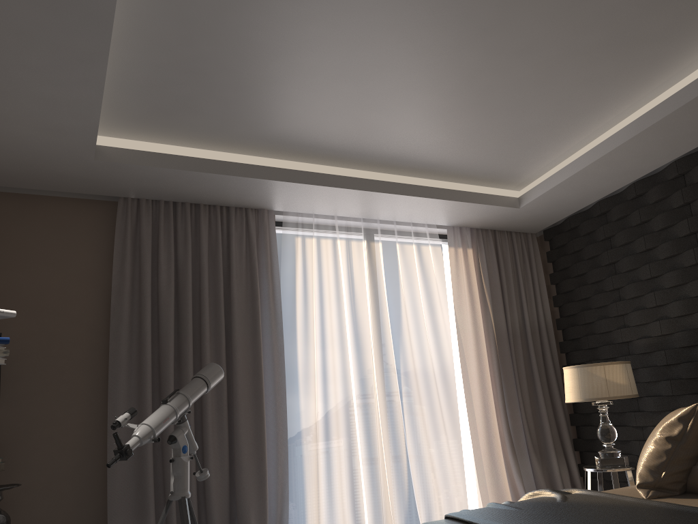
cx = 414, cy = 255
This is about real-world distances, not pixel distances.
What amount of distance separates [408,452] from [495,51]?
2894 mm

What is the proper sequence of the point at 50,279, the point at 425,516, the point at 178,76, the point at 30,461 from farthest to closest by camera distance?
1. the point at 425,516
2. the point at 50,279
3. the point at 30,461
4. the point at 178,76

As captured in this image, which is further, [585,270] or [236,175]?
[585,270]

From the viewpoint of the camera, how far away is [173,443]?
2968 millimetres

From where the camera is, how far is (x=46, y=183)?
11.4ft

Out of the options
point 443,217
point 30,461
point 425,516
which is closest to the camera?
point 30,461

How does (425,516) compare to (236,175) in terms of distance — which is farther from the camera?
(425,516)

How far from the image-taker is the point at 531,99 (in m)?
3.36

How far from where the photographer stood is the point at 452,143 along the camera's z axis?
12.6 ft

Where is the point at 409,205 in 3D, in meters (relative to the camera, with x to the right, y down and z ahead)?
(-0.04, -0.37, 4.39)

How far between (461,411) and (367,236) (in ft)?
5.05

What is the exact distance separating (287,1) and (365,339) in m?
2.55

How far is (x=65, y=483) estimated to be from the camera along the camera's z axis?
3328 millimetres

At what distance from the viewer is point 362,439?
425cm

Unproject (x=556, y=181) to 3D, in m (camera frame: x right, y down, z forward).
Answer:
(1.00, -0.53, 4.25)

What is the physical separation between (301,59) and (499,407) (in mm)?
3098

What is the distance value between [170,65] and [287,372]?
6.96 feet

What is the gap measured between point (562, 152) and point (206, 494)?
123 inches

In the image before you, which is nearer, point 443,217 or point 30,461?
point 30,461

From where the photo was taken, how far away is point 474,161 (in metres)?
4.17

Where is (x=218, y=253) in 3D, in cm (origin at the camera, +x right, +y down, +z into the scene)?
(-129, -2, 395)

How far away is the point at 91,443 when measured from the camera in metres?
3.44

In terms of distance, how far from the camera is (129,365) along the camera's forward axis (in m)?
3.56
